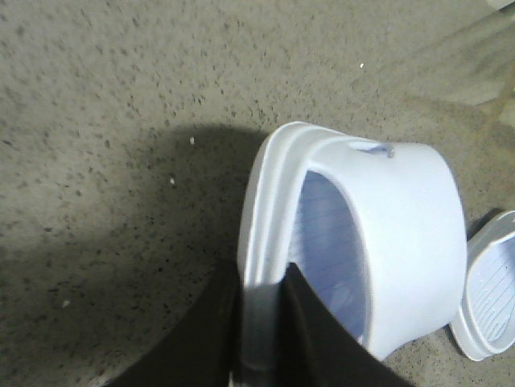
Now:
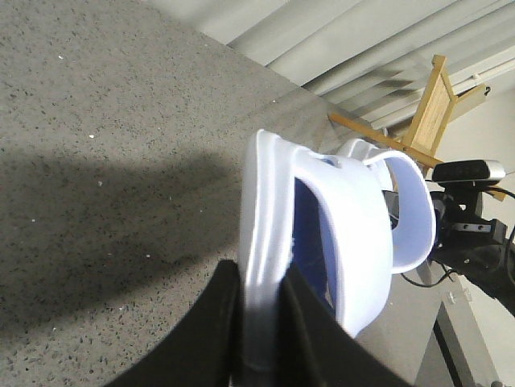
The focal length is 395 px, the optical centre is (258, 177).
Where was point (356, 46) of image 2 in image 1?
out of view
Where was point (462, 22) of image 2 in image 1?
out of view
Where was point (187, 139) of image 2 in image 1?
[387, 82]
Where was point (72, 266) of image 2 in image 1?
hidden
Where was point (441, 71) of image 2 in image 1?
out of view
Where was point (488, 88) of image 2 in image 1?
out of view
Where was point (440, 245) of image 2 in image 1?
out of view
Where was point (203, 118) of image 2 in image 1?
[403, 55]
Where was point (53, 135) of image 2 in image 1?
[265, 78]
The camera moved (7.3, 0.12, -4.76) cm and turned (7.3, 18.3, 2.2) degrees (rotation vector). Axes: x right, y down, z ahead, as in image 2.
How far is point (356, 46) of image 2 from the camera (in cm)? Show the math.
In image 1: out of view, so can't triangulate
Depth ≈ 79.9 cm
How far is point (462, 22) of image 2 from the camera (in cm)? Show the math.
In image 1: out of view, so can't triangulate
Depth ≈ 87.1 cm
